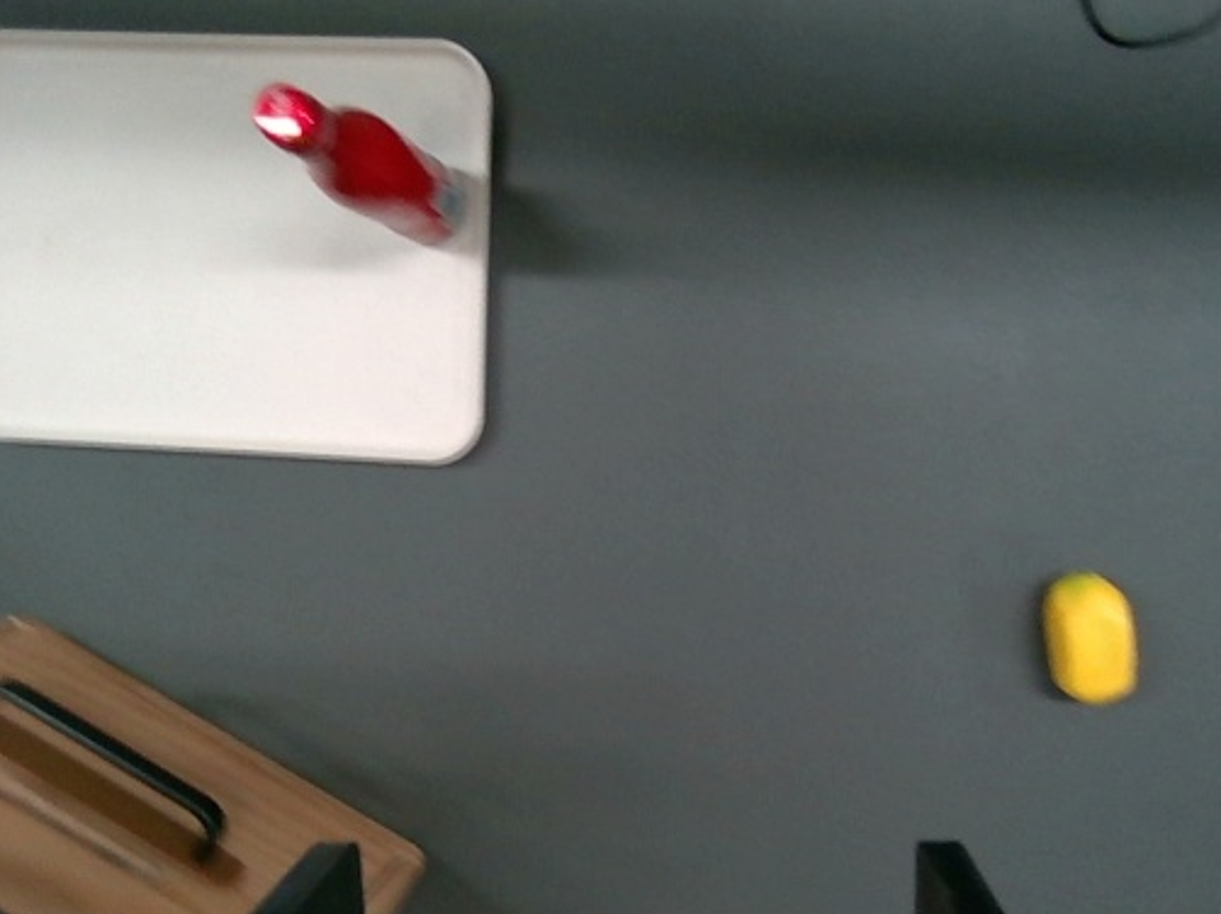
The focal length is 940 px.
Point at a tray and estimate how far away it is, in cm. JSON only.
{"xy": [144, 292], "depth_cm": 62.7}
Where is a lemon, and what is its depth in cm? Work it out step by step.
Location: (1088, 635)
Endpoints: (1085, 571), (1094, 702)
Apparent span = √((1094 - 1085)² + (702 - 571)²) = 131 px
Physical span ≈ 8.2 cm
Depth = focal length · physical span / apparent span = 940 · 8.2 / 131 = 58.8 cm
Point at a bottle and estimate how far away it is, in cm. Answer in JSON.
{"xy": [373, 164], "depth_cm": 47.7}
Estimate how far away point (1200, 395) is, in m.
0.59
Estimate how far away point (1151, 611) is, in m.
0.61
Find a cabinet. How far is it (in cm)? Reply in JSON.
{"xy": [117, 805], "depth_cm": 53.0}
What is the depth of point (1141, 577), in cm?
60.5
